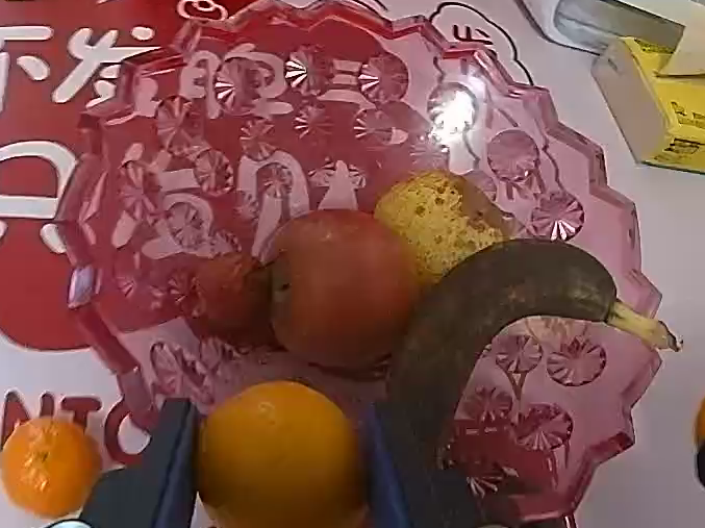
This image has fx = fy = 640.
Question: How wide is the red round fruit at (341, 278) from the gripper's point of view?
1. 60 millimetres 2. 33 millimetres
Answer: 1

